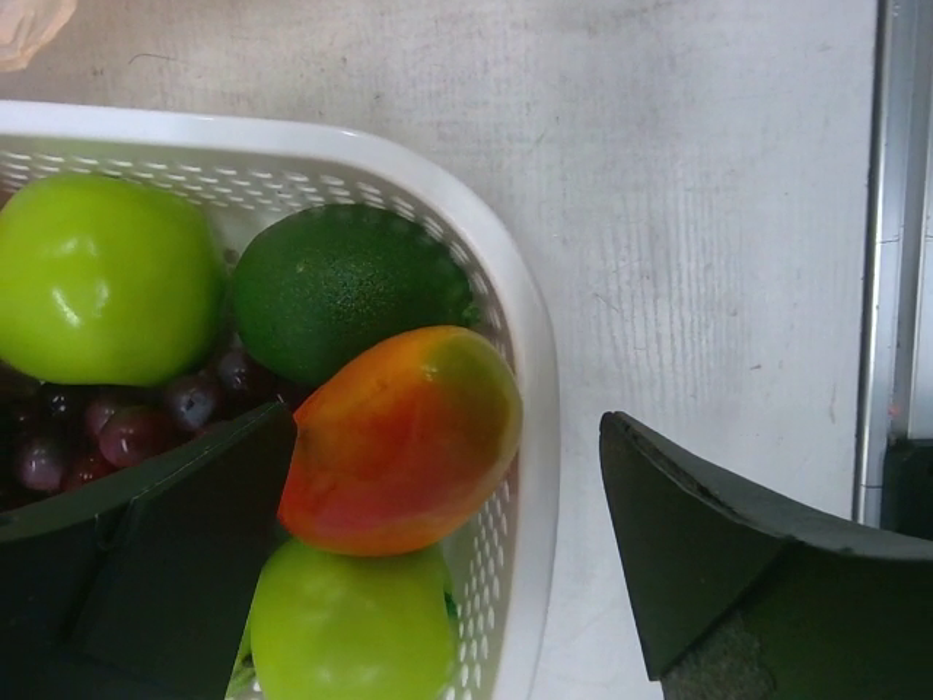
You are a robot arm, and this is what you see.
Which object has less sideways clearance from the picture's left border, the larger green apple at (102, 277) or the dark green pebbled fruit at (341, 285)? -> The larger green apple.
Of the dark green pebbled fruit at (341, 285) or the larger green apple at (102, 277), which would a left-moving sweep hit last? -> The larger green apple.
